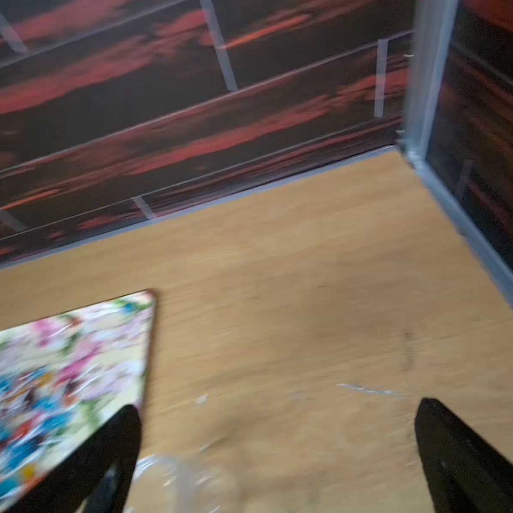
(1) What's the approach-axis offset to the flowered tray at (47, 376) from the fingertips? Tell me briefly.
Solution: The gripper's remaining advance to be level with the flowered tray at (47, 376) is 20.9 cm.
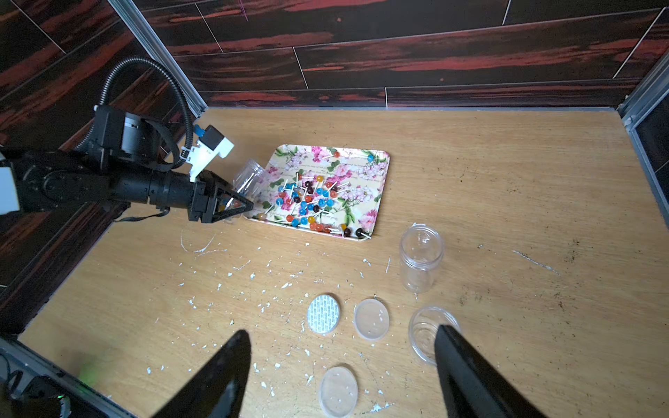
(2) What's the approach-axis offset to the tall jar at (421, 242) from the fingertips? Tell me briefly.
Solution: The gripper's remaining advance to be level with the tall jar at (421, 242) is 18.5 cm.
